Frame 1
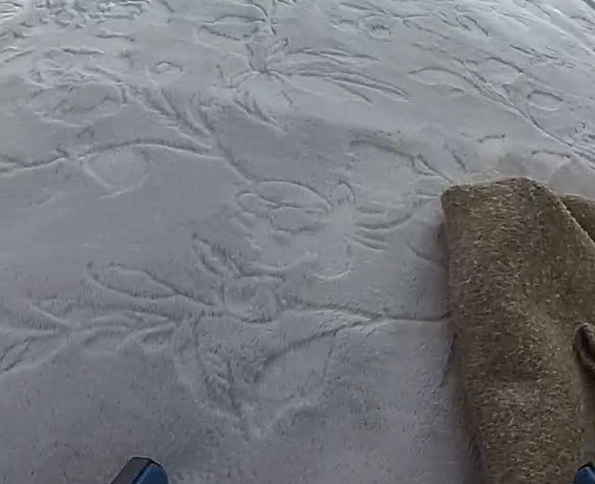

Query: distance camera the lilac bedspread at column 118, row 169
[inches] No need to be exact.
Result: 6
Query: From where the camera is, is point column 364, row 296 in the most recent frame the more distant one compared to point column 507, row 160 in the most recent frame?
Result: No.
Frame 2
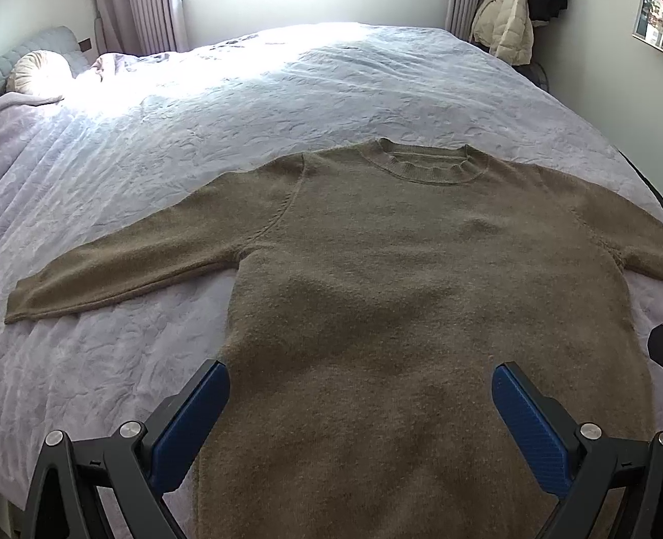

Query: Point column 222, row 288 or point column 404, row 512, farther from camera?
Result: point column 222, row 288
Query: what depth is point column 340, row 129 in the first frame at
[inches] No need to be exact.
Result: 8
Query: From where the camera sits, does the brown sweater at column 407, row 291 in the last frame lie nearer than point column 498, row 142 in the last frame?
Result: Yes.
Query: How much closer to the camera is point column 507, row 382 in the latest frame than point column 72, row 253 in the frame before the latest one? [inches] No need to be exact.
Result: 2
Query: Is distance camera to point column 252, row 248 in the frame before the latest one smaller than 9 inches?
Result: Yes.
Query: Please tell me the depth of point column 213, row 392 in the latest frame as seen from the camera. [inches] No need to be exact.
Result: 4
